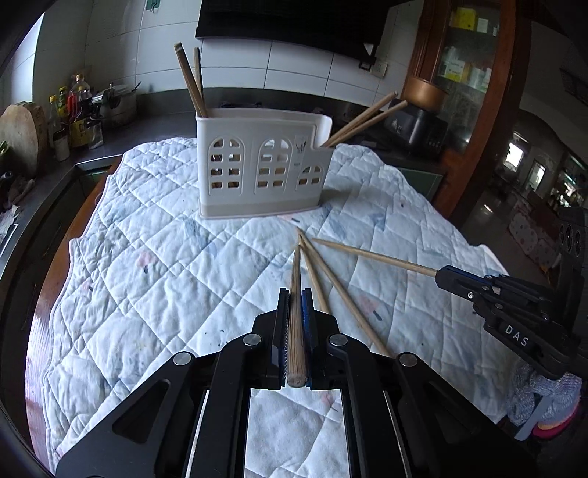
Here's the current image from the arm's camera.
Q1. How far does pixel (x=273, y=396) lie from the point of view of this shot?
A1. It's 0.156 metres away.

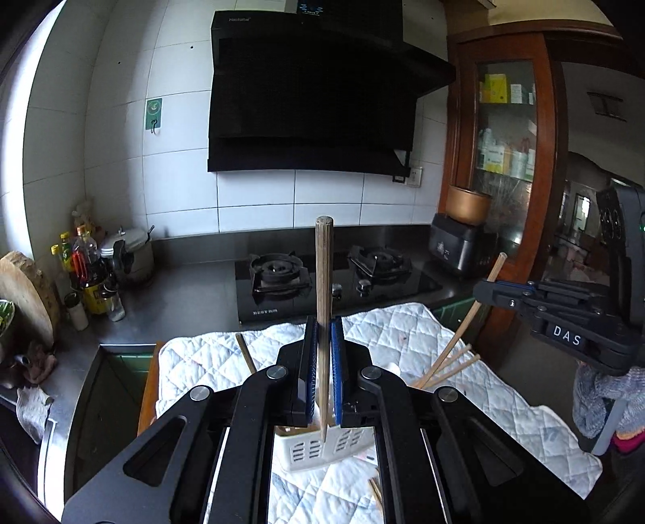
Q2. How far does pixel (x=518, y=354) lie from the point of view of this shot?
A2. It's 1.143 metres away.

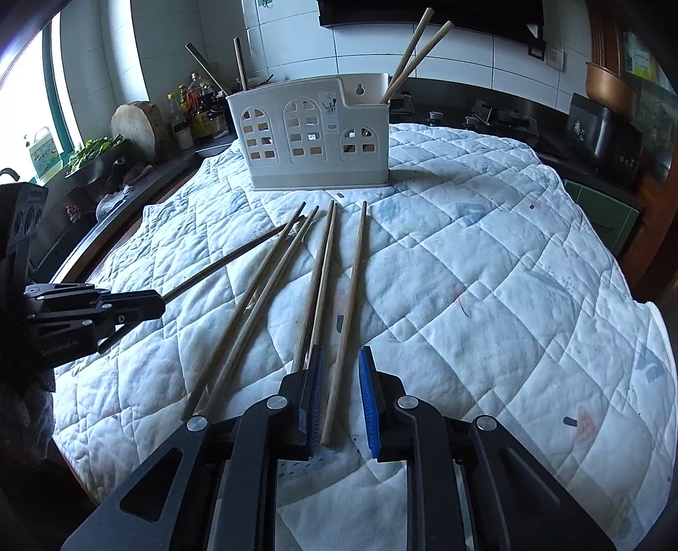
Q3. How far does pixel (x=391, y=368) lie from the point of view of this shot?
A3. It's 0.156 metres away.

